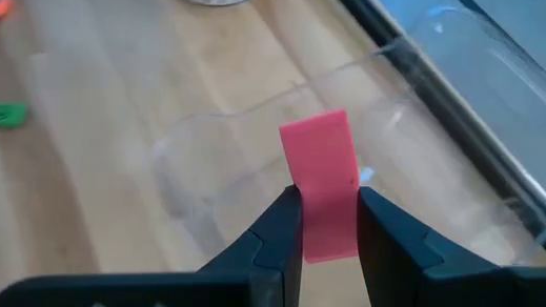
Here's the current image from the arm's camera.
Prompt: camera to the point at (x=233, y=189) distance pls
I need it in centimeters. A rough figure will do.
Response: 30 centimeters.

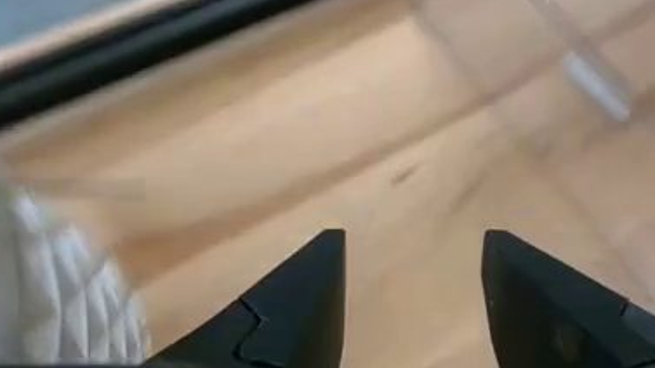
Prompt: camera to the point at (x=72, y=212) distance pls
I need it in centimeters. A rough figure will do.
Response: 25 centimeters.

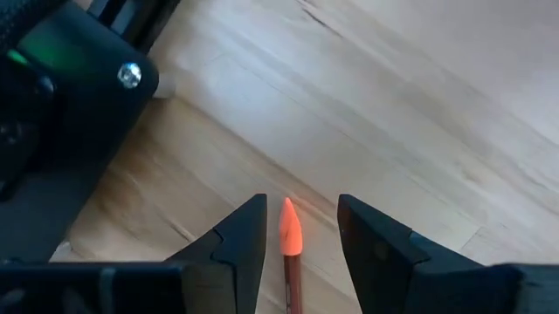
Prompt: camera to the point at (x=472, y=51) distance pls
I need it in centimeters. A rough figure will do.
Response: 12 centimeters.

